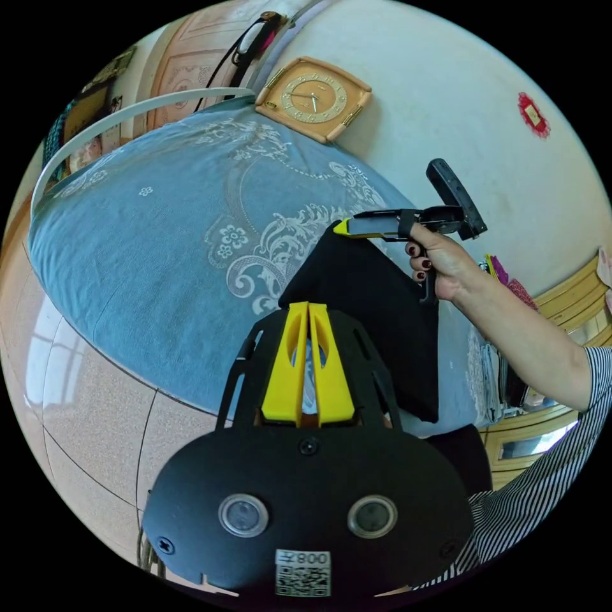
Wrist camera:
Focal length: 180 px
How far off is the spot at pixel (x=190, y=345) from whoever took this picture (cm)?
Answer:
29.0 cm, roughly.
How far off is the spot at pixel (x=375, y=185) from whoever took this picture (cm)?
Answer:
106.0 cm, roughly.
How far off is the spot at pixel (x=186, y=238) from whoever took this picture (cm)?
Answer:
34.1 cm, roughly.
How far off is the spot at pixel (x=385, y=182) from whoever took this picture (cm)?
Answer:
122.6 cm, roughly.
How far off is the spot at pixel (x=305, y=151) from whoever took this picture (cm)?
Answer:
78.2 cm, roughly.
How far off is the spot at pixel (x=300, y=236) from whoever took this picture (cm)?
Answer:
51.7 cm, roughly.
